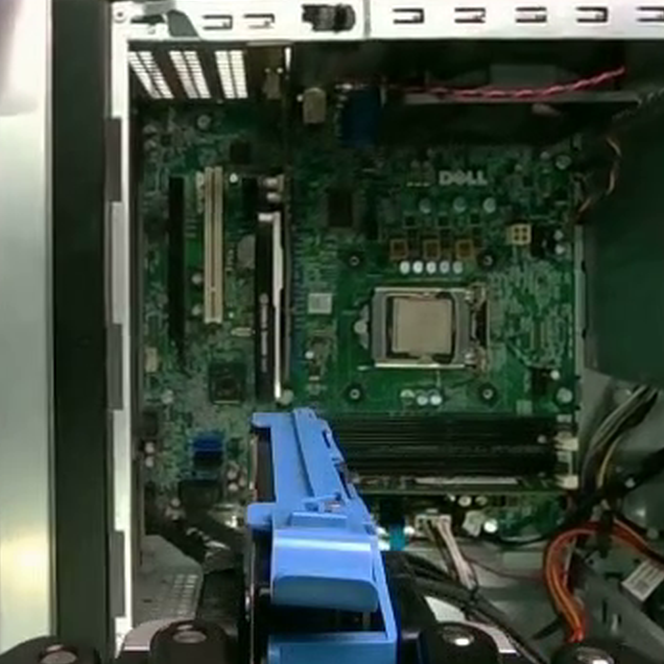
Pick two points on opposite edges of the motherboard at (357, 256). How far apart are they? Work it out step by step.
Real size: about 20.2 cm
Edge pixels: (356, 110), (359, 486)
Size in the image = sqrt((359 - 356)^2 + (486 - 110)^2) = 376 px
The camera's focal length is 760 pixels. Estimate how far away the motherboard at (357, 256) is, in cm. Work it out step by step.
Depth = focal length * real size / size in the image = 760 * 20.2 / 376 = 40.8 cm
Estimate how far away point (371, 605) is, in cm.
12.3
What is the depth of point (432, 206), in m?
0.42
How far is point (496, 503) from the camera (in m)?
0.41
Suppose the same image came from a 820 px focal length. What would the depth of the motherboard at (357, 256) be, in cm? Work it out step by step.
Depth = focal length * real size / size in the image = 820 * 20.2 / 376 = 44.1 cm
